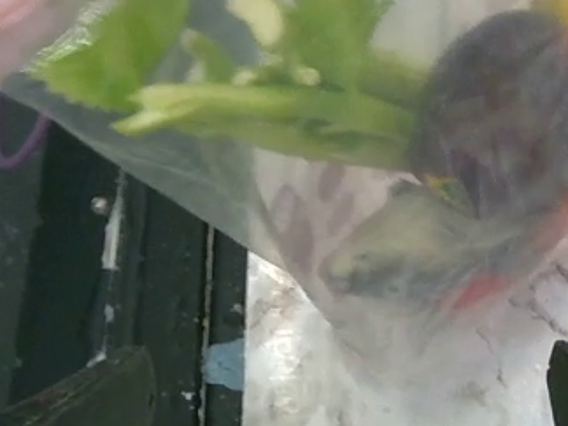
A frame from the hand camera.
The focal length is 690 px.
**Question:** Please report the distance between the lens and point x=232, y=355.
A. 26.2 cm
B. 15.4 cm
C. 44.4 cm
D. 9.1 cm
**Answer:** C

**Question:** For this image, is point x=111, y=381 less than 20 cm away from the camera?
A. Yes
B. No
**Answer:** A

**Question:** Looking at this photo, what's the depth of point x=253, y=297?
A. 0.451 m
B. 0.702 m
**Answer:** A

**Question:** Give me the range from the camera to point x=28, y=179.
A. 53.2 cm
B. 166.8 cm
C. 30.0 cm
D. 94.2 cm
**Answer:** A

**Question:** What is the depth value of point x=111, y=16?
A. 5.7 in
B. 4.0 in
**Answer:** A

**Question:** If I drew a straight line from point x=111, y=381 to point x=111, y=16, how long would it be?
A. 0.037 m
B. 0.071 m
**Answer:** B

